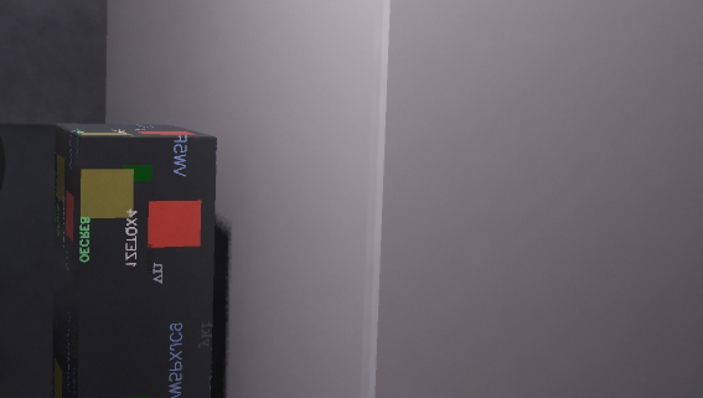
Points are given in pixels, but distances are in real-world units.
The estimated distance from the spot at pixel column 184, row 299 to the spot at pixel column 210, row 115 is four inches.
As the crow flies, the spot at pixel column 606, row 346 to the spot at pixel column 269, row 289 is six inches.
From the lens, the box @ column 133, row 291 is about eighteen inches away.
For the spot at pixel column 432, row 72 versus the spot at pixel column 269, row 289, closer to the camera is the spot at pixel column 432, row 72.
The z-distance from the camera to the spot at pixel column 210, row 115 is twenty-one inches.
The spot at pixel column 432, row 72 lies at a distance from the box @ column 133, row 291 of about seven inches.
Of the spot at pixel column 662, row 325 and the spot at pixel column 243, row 16, the one in front from the camera's view is the spot at pixel column 662, row 325.
Looking through the camera, the spot at pixel column 606, row 346 is about sixteen inches away.
